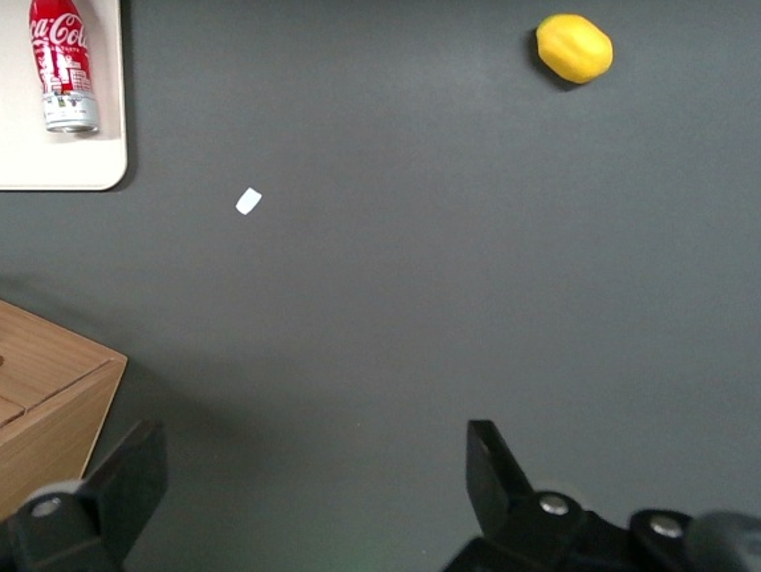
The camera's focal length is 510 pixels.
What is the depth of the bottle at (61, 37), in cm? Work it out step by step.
True span ≈ 5.1 cm
Edge pixels: (32, 42), (84, 34)
Apparent span = √((84 − 32)² + (42 − 34)²) = 53 px
Distance from the camera = focal length × true span ÷ apparent span = 510 × 5.1 ÷ 53 = 49.1 cm
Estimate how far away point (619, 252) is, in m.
0.578
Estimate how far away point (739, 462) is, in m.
0.601
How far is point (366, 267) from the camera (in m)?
0.587
